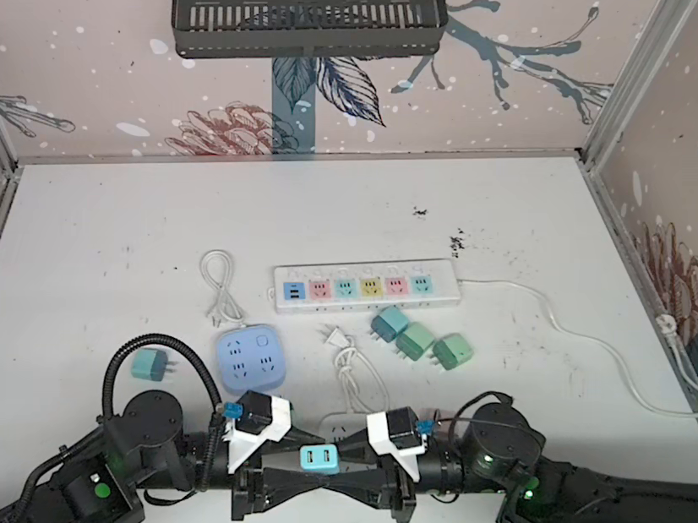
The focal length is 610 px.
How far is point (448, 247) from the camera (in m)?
1.093
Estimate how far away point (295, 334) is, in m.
0.983
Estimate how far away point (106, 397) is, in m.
0.562
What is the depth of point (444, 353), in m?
0.938
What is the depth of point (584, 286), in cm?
103.3
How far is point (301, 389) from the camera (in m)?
0.928
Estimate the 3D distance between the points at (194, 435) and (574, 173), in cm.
93.3
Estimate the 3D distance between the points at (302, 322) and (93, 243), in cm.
40.0
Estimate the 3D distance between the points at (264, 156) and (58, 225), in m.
0.429
